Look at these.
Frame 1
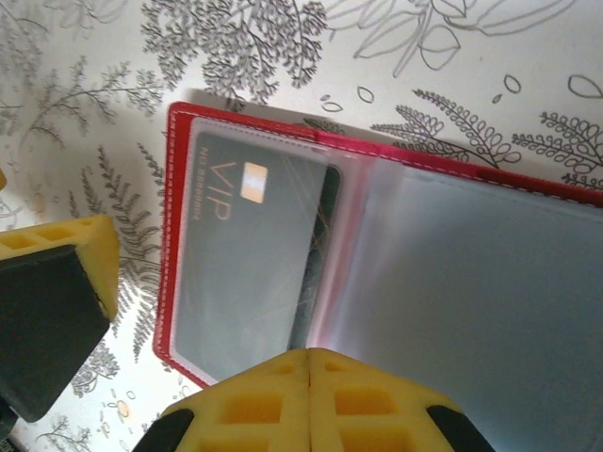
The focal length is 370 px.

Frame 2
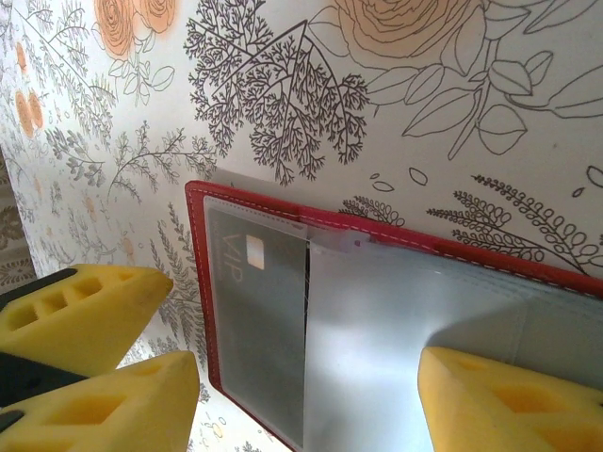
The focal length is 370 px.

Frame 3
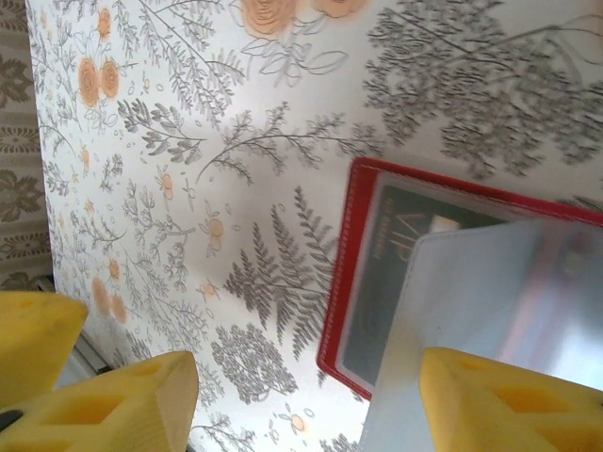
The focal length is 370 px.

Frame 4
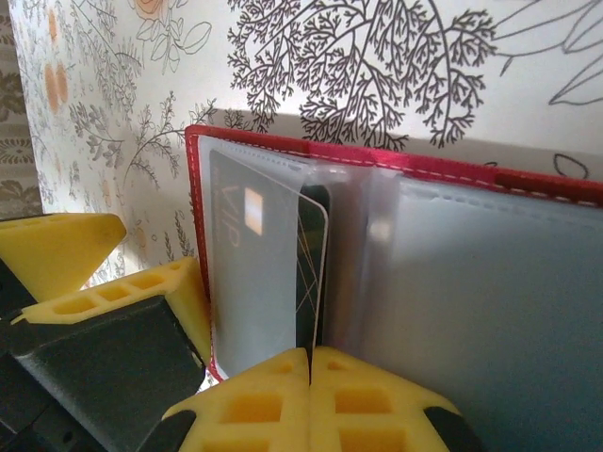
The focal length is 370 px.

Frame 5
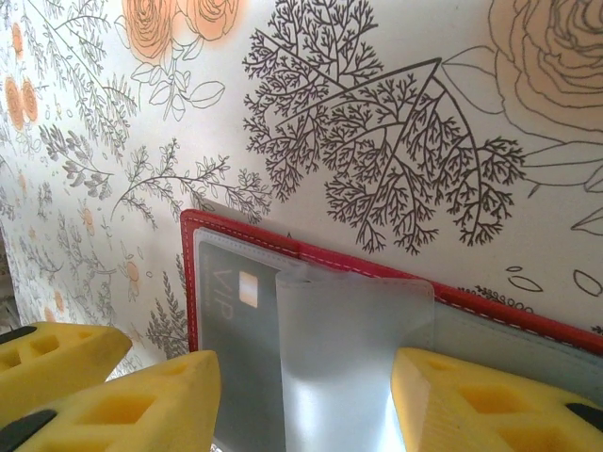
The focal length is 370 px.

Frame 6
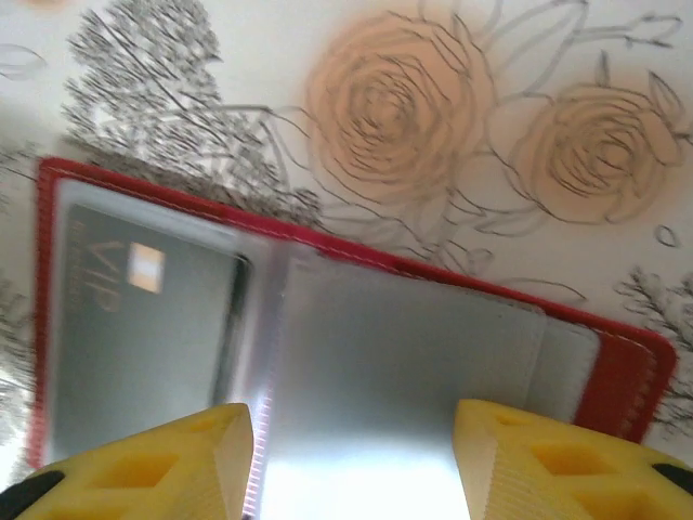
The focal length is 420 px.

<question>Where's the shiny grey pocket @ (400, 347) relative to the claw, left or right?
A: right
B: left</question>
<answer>A: right</answer>
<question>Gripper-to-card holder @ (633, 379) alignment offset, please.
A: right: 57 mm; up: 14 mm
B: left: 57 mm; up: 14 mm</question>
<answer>A: right: 57 mm; up: 14 mm</answer>
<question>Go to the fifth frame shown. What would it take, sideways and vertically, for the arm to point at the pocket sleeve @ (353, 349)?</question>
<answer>right: 11 mm; up: 4 mm</answer>
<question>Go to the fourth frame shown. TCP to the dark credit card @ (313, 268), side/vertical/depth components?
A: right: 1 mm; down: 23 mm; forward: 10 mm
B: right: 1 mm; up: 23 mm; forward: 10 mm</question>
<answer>B: right: 1 mm; up: 23 mm; forward: 10 mm</answer>
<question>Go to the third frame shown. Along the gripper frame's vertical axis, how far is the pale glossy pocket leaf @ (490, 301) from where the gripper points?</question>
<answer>up: 4 mm</answer>
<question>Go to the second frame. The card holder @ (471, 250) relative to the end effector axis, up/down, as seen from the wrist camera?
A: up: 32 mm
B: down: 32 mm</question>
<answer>A: up: 32 mm</answer>
